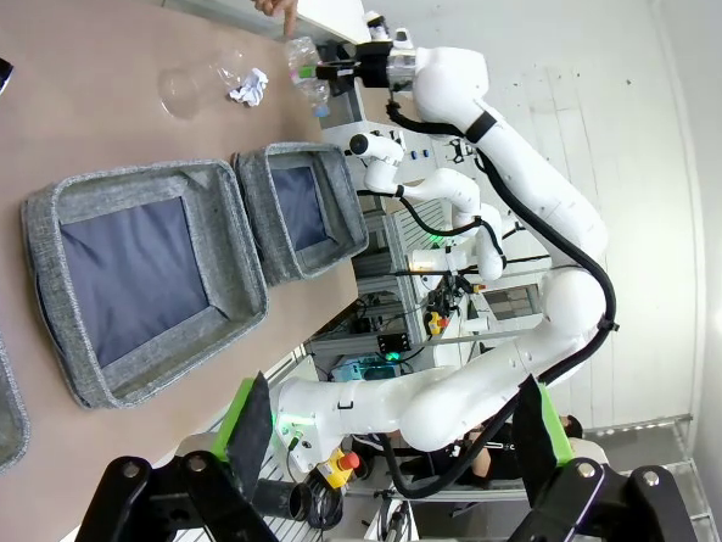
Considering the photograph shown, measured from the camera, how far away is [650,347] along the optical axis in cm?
249.6

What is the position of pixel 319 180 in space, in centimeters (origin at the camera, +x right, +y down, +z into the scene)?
(-8.6, -18.6, 89.9)

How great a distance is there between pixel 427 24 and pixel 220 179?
7.937ft

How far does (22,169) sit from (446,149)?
7.391 feet

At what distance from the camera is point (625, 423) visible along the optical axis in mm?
2686

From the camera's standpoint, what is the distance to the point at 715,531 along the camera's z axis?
1845 mm

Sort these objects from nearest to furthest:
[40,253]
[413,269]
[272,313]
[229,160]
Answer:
1. [40,253]
2. [229,160]
3. [272,313]
4. [413,269]

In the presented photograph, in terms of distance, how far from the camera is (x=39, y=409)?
0.336 m

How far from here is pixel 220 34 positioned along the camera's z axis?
67.0cm

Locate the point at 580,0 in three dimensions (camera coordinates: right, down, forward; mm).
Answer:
(1308, -1641, 2086)

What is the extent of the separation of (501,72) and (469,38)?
0.287 m

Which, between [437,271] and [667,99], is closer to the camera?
[437,271]

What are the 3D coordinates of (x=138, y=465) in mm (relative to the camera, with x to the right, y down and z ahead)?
(-54, 46, 90)

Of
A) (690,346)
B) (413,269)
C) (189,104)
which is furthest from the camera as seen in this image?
(690,346)

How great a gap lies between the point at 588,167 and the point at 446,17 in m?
1.259

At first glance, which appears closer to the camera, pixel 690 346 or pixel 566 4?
pixel 566 4

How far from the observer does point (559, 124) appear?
2.359 m

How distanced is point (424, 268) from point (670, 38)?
7.069ft

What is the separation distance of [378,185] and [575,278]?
0.945 m

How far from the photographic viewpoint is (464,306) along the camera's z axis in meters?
2.262

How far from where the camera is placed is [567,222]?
597 mm

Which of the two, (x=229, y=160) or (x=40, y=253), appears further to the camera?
(x=229, y=160)

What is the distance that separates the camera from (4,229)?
327mm
